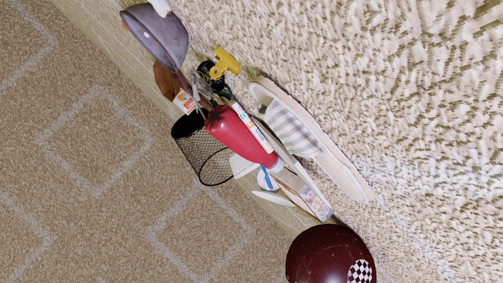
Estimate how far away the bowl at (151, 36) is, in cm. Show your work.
Edges: (119, 11), (177, 72)
Actual size across the line of sight ≈ 15.7 cm
Size in the image = √((177 − 119)² + (72 − 11)²) = 84 px
Focal length ≈ 360 px
Distance from the camera = focal length × actual size / size in the image = 360 × 15.7 / 84 = 67.3 cm
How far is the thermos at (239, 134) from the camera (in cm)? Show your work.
Edges: (212, 110), (275, 173)
Actual size across the line of sight ≈ 20.8 cm
Size in the image = √((275 − 212)² + (173 − 110)²) = 89 px
Distance from the camera = focal length × actual size / size in the image = 360 × 20.8 / 89 = 84.1 cm
